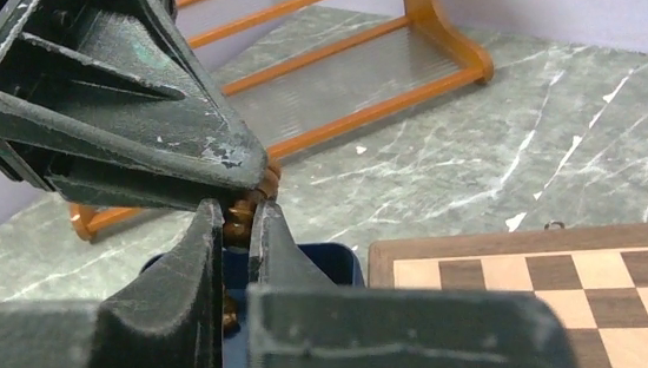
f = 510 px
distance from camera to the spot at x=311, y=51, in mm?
The depth is 753mm.

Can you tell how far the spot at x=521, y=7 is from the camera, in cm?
About 64.4cm from the camera.

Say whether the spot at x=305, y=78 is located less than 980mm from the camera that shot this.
yep

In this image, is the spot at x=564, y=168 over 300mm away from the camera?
yep

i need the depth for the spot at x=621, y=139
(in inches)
Its depth is about 19.7in.

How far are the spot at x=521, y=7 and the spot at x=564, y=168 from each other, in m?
It comes to 0.256m.

